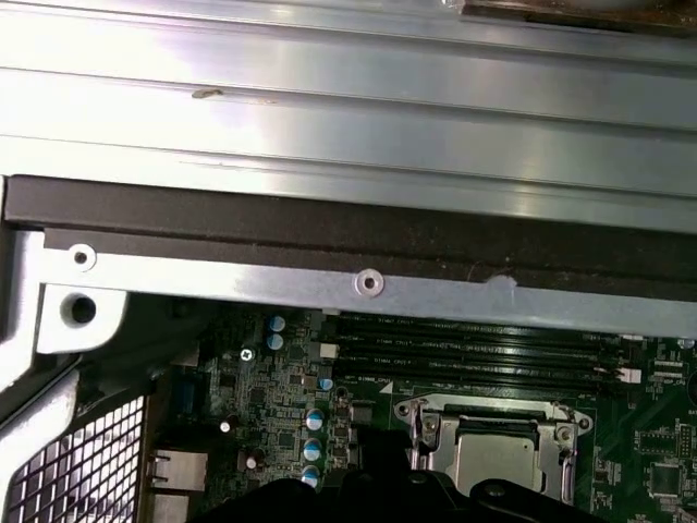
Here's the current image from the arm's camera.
<question>Where in the image can you see the cpu? Not visible? Then just say "NOT_FOUND".</question>
<answer>(496,463)</answer>
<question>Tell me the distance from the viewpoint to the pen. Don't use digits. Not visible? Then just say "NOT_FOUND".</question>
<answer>NOT_FOUND</answer>
